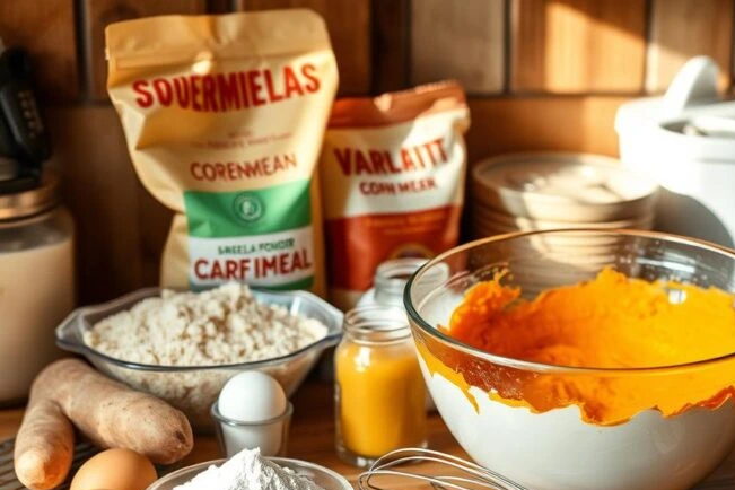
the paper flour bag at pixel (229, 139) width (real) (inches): 5.7
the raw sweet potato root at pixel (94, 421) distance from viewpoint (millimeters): 1342
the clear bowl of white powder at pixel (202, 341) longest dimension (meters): 0.198
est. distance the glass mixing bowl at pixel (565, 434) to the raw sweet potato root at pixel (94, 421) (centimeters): 32.9
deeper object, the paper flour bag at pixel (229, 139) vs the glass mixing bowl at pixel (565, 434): paper flour bag
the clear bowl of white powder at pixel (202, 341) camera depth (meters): 1.398
